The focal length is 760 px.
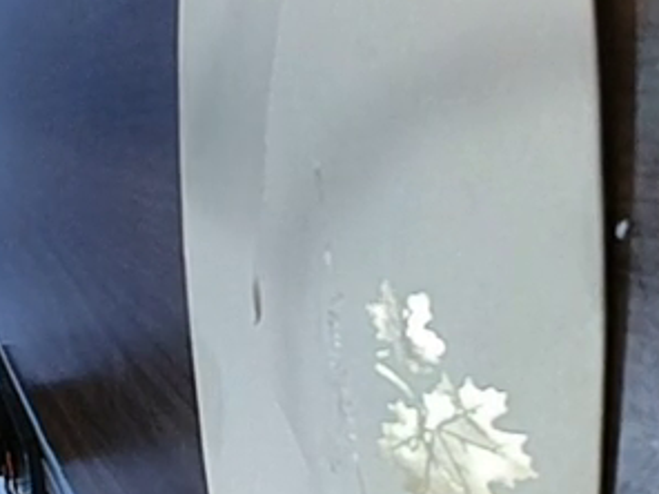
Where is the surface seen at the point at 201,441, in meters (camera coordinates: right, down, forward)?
(-0.032, 0.047, 0.179)

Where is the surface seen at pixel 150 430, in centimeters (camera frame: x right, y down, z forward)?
(-5.4, 5.4, 21.6)

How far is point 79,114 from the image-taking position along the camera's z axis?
259mm

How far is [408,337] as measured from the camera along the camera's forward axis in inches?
3.85

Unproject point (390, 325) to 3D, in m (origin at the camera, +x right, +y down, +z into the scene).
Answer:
(0.008, 0.011, 0.101)

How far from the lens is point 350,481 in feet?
0.38

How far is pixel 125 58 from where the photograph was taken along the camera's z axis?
0.674 feet

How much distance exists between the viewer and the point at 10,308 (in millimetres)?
474

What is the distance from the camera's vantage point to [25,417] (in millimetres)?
468

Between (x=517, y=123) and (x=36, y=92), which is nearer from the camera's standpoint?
(x=517, y=123)

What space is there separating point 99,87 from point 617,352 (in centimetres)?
19.8

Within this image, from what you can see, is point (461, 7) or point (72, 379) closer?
point (461, 7)

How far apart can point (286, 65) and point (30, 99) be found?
0.27 metres

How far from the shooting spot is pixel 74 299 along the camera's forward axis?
0.29 m

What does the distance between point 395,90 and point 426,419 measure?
4.3 cm

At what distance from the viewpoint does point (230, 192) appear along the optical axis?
14.4 centimetres

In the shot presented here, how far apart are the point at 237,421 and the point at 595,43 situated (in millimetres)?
110

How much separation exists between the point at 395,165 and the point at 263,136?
0.04 m

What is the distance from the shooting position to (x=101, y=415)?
271 mm

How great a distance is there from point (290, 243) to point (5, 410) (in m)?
0.44

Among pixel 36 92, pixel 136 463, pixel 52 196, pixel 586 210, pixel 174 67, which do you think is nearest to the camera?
pixel 586 210

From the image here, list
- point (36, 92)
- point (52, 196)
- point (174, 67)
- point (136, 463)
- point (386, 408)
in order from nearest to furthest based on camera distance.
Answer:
point (386, 408) < point (174, 67) < point (136, 463) < point (52, 196) < point (36, 92)

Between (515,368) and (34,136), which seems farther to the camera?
(34,136)
